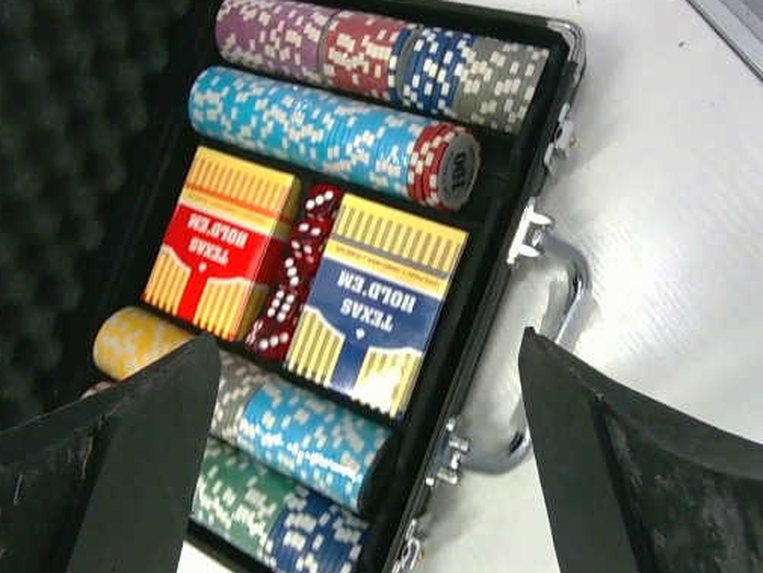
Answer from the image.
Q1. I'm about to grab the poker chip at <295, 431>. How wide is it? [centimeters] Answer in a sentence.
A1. It's about 4 cm across.

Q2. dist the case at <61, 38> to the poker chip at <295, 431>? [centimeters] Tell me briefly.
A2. roughly 22 cm

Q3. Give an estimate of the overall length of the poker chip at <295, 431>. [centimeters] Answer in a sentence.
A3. It's 7 cm long.

